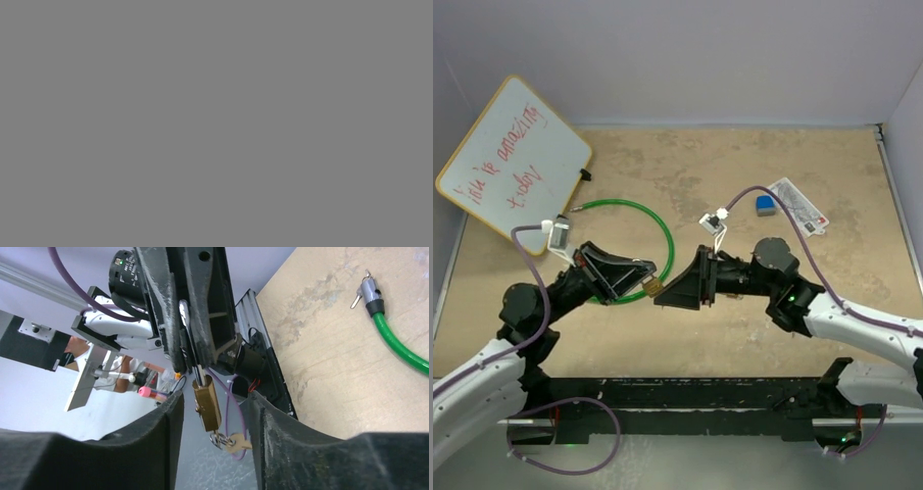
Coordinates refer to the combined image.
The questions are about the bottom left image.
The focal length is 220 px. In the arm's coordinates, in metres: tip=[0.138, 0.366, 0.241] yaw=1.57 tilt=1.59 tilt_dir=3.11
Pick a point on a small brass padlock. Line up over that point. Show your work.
Small brass padlock: pixel (207, 408)
Where the gripper would land: (387, 457)
Error right in the image ≈ 0.014 m, after correcting for the viewing angle (in raw pixels, the point is left of the landing spot)
Error up in the image ≈ -0.022 m, after correcting for the viewing angle (in raw pixels, the point is above the landing spot)
Image right, in the arm's axes = (cos(yaw), sin(yaw)) = (cos(1.57), sin(1.57)) = (0.001, 1.000)
Image up, in the arm's axes = (-sin(yaw), cos(yaw)) = (-1.000, 0.001)
Move = error right × image right + error up × image up = 0.014 × (0.001, 1.000) + (-0.022) × (-1.000, 0.001) = (0.022, 0.014) m
Goal = tip + move = (0.138, 0.366) + (0.022, 0.014) = (0.160, 0.380) m
Length of the move = √(0.022² + 0.014²) = 0.026 m
Lined up before moving (within 0.02 m)? 0.026 ≥ 0.02, so no
